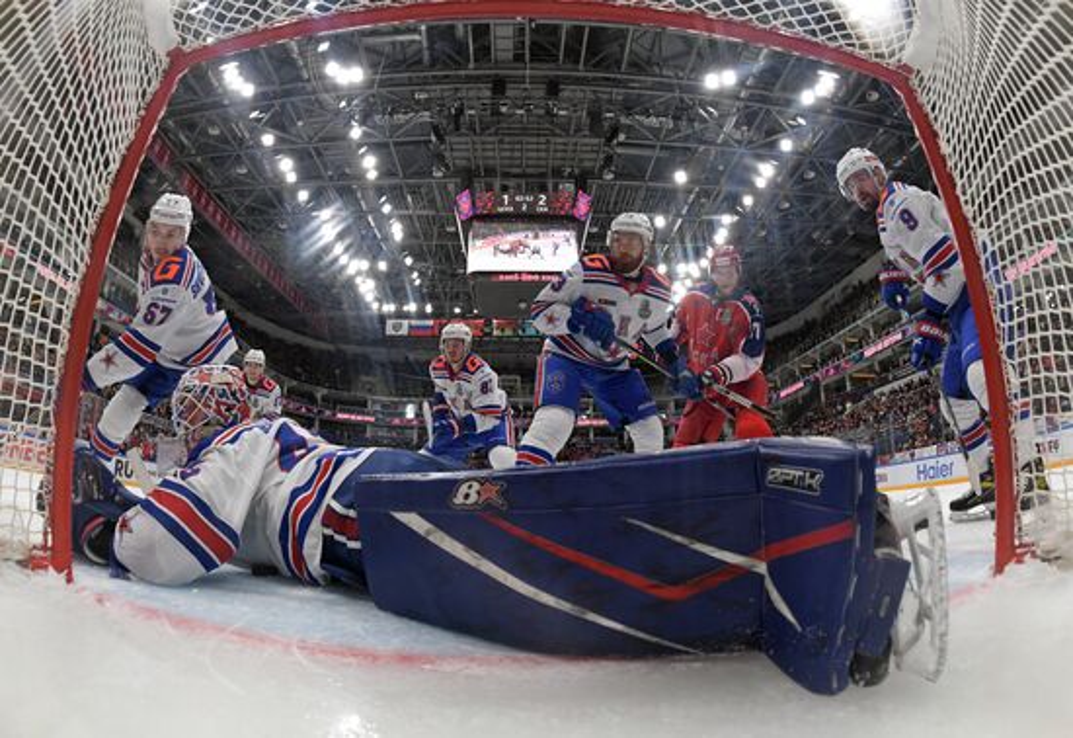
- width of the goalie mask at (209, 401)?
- Something like 0.26 m.
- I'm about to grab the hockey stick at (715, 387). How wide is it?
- Just about 0.08 m.
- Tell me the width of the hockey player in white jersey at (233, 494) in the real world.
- Looks like 0.57 m.
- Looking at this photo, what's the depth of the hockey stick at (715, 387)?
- Depth: 4.26 m.
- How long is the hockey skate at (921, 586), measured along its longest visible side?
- Maybe 0.35 m.
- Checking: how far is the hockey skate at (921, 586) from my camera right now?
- Somewhere near 1.65 m.
